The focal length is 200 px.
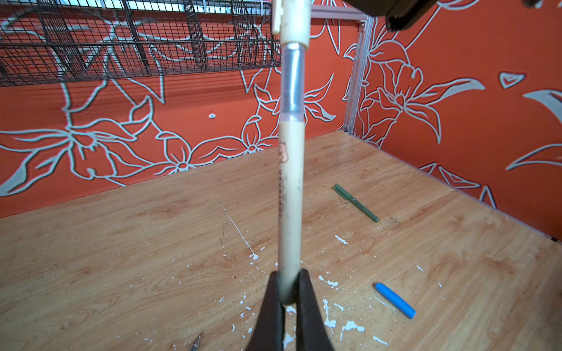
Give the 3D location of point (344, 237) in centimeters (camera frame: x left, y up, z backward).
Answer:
(-12.2, -13.3, -40.6)

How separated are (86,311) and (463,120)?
0.897 m

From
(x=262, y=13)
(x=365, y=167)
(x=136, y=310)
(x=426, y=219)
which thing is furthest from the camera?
(x=365, y=167)

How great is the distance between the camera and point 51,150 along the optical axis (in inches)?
18.28

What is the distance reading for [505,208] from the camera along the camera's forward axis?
1.700 feet

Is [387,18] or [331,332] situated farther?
[331,332]

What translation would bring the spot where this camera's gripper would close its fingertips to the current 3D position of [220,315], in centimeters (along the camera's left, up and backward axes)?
(9.6, -15.4, -19.8)

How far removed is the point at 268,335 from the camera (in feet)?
0.201

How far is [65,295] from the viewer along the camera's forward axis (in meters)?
0.316

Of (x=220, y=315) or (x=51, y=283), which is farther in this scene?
(x=51, y=283)

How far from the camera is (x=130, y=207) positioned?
47.5 centimetres

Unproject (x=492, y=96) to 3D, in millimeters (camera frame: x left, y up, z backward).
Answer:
(-512, 167, -488)

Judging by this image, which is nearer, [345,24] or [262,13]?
[262,13]

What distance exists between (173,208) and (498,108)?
825mm

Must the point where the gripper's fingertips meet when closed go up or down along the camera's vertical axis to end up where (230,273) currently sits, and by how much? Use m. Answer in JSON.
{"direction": "down", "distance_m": 0.120}

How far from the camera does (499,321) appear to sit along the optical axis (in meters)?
0.287

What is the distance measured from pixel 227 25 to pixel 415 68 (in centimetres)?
57.3

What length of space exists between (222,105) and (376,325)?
0.607 m

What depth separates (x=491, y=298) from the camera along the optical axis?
1.021 ft

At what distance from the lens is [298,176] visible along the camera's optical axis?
0.077 metres

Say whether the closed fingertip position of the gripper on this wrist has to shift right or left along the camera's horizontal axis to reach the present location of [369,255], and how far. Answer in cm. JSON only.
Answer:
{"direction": "right", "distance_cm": 15.9}

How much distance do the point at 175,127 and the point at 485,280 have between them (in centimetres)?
75.8

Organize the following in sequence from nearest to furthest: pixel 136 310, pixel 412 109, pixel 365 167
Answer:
pixel 136 310 < pixel 365 167 < pixel 412 109

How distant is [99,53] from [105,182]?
306mm

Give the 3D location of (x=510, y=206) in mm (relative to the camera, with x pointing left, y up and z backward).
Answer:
(-582, -91, -509)

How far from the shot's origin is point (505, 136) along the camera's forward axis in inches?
19.12

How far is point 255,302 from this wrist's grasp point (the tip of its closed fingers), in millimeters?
262
